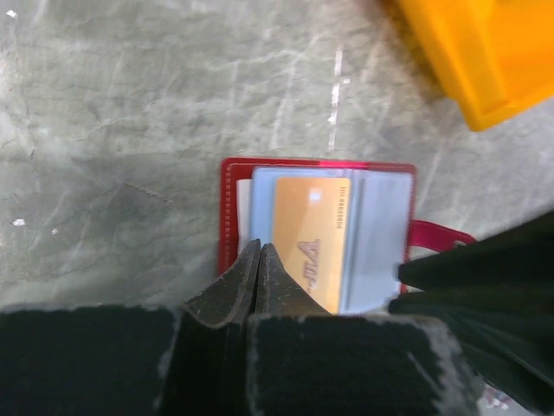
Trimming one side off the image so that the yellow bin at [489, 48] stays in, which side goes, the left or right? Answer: Left.
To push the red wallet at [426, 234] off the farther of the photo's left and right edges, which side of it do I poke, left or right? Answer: Right.
